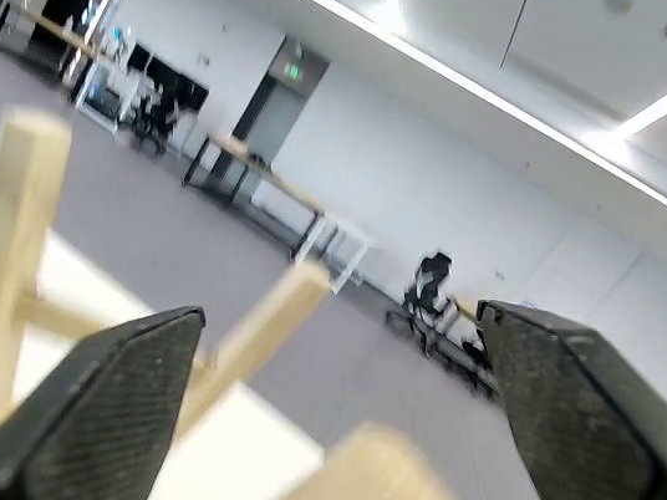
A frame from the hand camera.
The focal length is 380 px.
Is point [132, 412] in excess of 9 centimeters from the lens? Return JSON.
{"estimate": false}

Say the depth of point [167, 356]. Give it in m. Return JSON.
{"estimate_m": 0.08}

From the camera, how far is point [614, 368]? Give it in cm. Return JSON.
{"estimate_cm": 6}

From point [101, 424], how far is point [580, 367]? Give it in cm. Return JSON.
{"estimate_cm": 8}

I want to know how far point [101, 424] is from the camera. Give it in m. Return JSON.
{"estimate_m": 0.06}

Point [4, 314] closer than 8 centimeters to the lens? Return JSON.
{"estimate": false}

